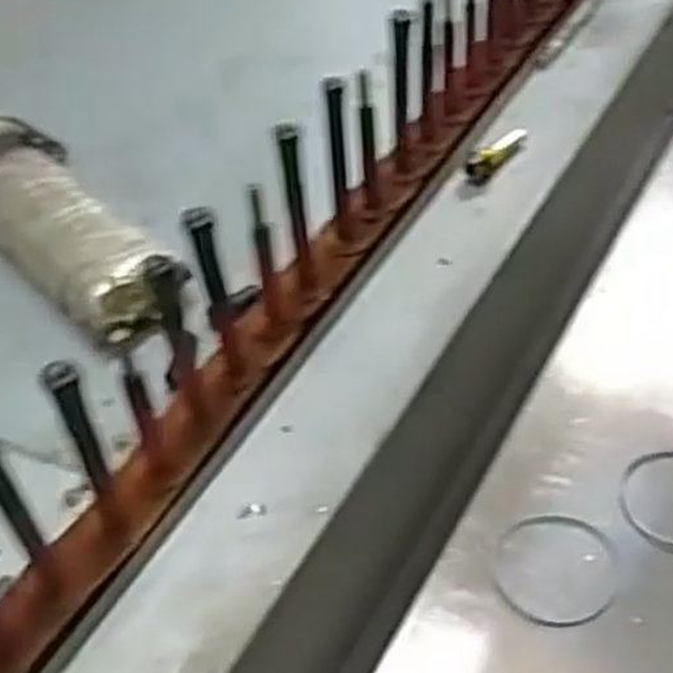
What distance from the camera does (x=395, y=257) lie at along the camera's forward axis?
0.82 meters

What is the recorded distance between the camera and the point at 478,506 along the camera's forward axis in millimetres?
857

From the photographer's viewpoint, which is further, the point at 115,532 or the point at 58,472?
the point at 58,472

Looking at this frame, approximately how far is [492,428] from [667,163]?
527 millimetres

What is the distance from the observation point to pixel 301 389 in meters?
0.74

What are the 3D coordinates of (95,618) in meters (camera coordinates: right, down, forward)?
(-0.146, 0.174, 0.607)

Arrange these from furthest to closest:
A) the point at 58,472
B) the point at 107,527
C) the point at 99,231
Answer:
the point at 99,231 → the point at 58,472 → the point at 107,527

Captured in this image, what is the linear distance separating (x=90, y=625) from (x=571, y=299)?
0.60 metres

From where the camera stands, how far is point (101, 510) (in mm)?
641

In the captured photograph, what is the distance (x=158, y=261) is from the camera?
0.61m

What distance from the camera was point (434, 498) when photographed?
809mm

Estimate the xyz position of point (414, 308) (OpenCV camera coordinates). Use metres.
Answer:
(0.063, -0.022, 0.788)

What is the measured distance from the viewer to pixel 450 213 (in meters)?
0.86

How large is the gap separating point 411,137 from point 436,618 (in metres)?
0.42

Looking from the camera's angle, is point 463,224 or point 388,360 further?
point 463,224

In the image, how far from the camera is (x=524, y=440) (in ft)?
2.96

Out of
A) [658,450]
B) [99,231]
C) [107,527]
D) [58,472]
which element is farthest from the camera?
[658,450]

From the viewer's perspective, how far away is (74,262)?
77.8 cm

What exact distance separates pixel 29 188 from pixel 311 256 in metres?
0.24

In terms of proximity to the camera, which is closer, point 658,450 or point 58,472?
point 58,472

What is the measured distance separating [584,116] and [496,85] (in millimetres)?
96

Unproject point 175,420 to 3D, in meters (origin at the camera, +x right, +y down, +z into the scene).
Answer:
(-0.109, 0.059, 0.682)

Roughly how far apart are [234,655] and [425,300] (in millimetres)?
327
